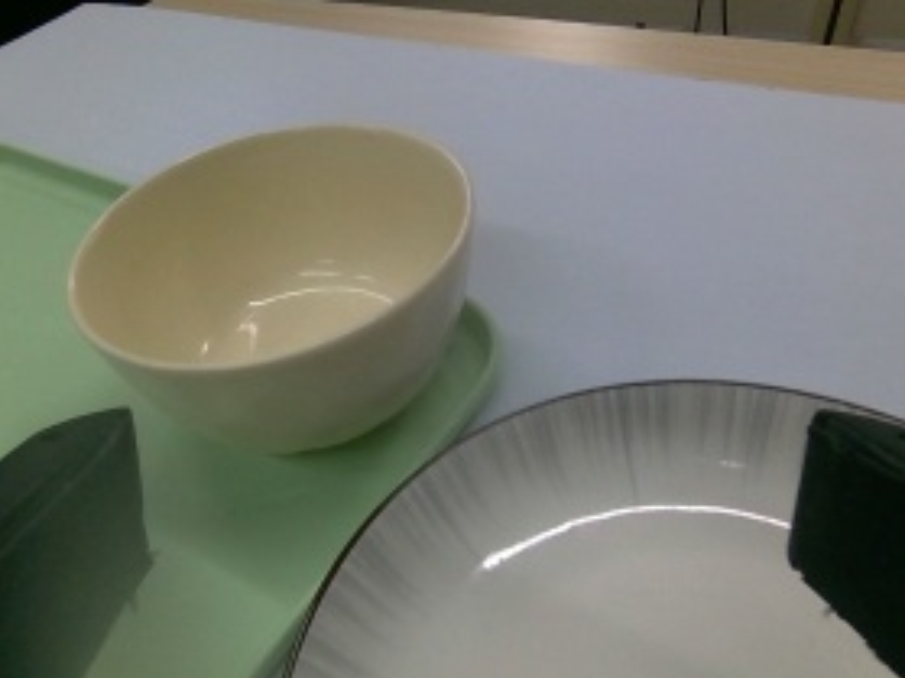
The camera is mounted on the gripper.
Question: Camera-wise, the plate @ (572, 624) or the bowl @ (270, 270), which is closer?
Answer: The plate.

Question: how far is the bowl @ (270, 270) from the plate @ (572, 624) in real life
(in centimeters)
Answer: 17 centimeters.

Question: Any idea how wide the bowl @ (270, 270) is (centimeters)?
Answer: 11 centimeters.

